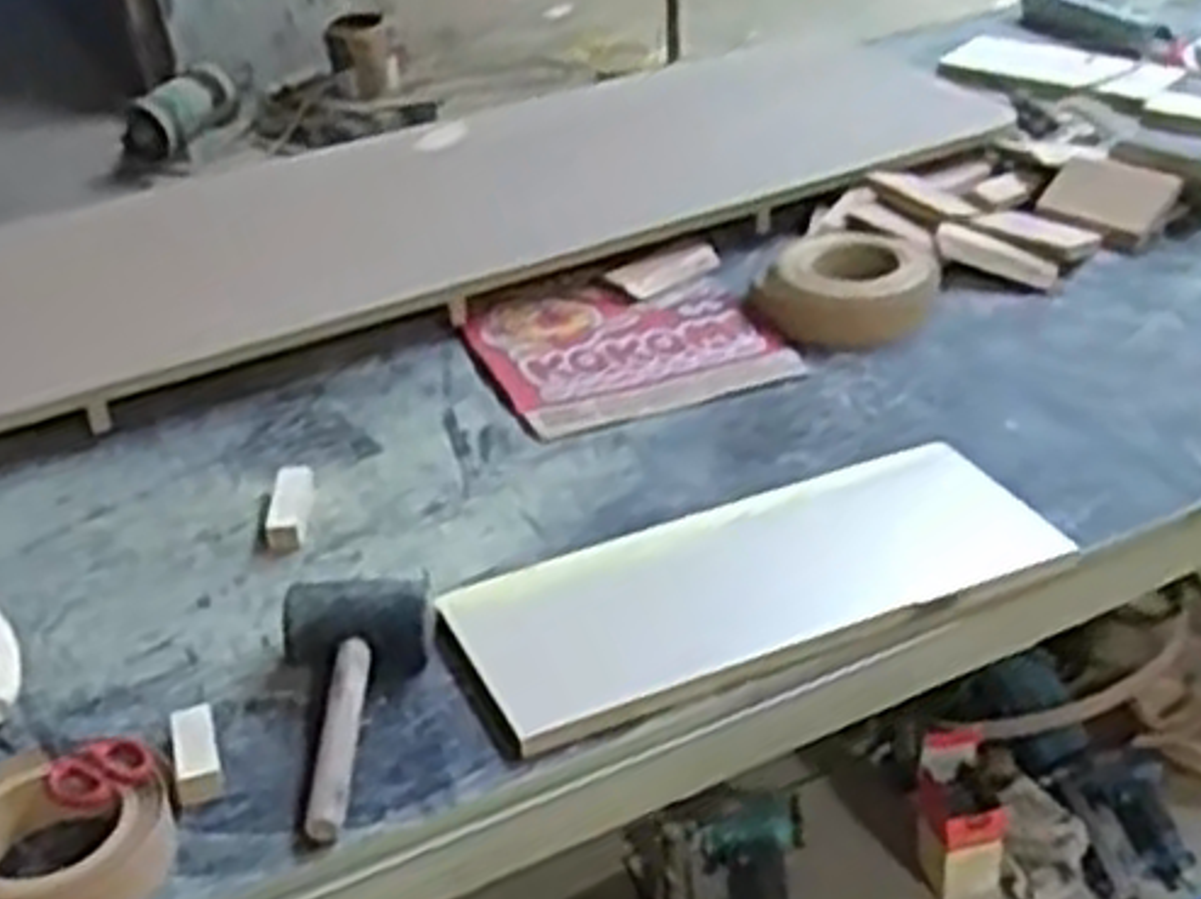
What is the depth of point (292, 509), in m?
1.383
